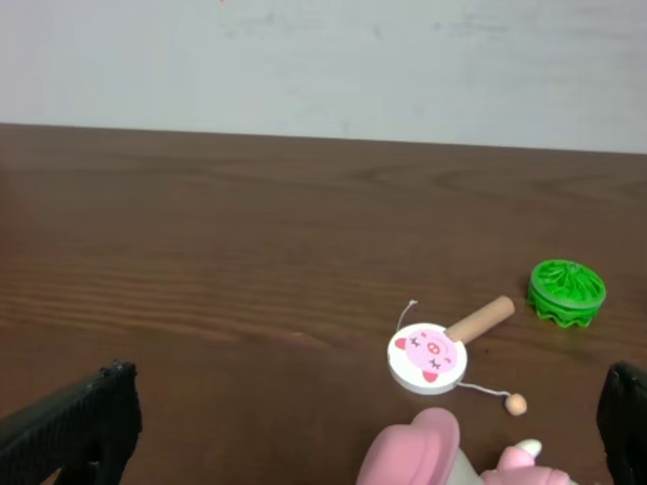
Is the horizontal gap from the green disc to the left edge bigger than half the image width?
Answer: yes
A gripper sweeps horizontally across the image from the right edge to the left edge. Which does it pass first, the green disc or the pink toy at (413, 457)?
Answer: the green disc
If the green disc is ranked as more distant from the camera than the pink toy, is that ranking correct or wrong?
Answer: correct
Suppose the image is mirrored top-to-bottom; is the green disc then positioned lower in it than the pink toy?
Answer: yes
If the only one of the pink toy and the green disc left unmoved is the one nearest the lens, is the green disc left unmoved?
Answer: no
